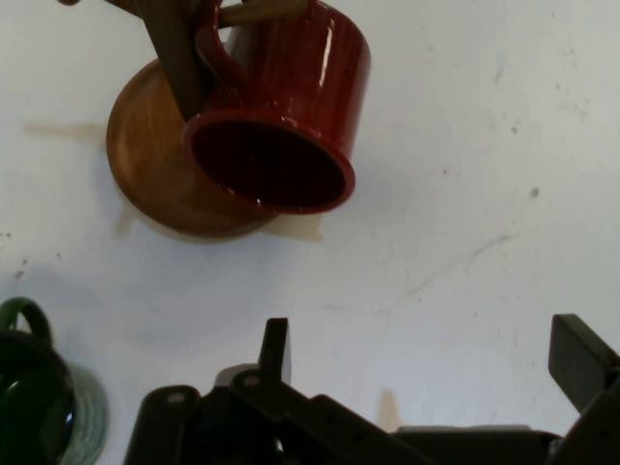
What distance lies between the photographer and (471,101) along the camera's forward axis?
0.44 meters

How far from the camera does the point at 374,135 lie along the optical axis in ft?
1.42

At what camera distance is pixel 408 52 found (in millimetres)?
458

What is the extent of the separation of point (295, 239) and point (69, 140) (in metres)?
0.18

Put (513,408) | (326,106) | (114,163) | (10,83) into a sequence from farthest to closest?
(10,83), (114,163), (513,408), (326,106)

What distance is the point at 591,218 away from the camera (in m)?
0.41

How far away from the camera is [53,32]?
0.47 metres

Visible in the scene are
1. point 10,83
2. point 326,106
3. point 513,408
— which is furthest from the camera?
point 10,83

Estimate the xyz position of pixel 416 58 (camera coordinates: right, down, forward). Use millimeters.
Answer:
(82, -134, 456)

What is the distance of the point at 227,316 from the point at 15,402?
5.43 inches

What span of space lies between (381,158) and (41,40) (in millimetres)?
283

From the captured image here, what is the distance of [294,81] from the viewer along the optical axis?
0.30m

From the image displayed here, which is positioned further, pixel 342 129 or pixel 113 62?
pixel 113 62

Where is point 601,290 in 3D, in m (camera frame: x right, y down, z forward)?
(0.192, 0.039, 0.391)

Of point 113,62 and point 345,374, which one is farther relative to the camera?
point 113,62

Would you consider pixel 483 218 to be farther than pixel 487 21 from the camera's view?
No

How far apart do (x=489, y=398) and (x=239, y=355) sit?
159mm

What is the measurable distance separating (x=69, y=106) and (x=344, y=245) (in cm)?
23.3

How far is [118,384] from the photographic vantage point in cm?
37.2

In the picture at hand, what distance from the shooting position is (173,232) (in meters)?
0.41

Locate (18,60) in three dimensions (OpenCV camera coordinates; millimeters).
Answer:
(-226, -133, 458)

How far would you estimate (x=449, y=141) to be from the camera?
1.414ft

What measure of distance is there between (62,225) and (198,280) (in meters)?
0.10
